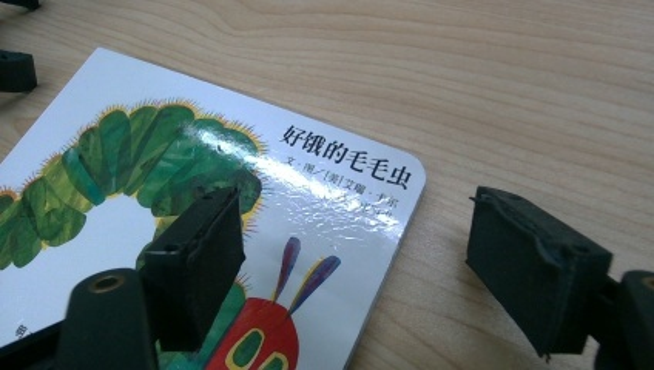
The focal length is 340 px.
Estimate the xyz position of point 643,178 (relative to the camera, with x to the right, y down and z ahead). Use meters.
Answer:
(0.105, -0.002, 0.110)

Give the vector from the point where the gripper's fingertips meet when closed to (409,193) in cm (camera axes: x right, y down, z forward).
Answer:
(1.9, -0.4, 0.1)

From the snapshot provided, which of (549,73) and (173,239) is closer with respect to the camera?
(173,239)

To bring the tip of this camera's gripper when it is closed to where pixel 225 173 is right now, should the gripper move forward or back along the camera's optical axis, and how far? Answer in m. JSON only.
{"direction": "forward", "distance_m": 0.019}

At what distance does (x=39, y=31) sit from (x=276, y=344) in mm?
260

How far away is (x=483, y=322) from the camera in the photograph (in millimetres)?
104

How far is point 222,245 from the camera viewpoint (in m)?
0.078

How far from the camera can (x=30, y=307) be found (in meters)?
0.126

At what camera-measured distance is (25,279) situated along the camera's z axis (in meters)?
0.131

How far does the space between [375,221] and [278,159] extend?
0.146 ft

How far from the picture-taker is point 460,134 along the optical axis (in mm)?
129

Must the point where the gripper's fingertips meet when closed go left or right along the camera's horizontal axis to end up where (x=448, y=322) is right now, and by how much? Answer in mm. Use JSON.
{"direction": "right", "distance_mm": 30}

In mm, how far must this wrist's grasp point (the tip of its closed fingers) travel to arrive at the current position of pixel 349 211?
4

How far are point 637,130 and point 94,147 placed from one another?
0.214 m

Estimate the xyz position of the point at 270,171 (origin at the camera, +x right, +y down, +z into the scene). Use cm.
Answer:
(-2.1, -0.5, 12.8)

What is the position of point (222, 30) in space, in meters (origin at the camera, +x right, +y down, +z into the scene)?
(-0.056, -0.085, 0.182)

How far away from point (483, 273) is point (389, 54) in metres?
0.106

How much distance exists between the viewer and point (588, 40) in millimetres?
133

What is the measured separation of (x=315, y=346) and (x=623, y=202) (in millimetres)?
109

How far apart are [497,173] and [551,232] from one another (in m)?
0.058

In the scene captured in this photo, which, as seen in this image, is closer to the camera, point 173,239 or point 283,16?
point 173,239

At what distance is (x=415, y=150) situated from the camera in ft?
0.430

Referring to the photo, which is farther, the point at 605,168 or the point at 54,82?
the point at 54,82

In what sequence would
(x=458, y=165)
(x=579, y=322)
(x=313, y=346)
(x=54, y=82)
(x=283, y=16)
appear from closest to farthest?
(x=579, y=322) → (x=313, y=346) → (x=458, y=165) → (x=283, y=16) → (x=54, y=82)

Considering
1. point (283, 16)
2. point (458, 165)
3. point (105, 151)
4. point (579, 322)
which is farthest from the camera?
point (283, 16)

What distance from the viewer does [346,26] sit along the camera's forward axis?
0.163m

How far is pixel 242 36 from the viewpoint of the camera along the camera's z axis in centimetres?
17.7
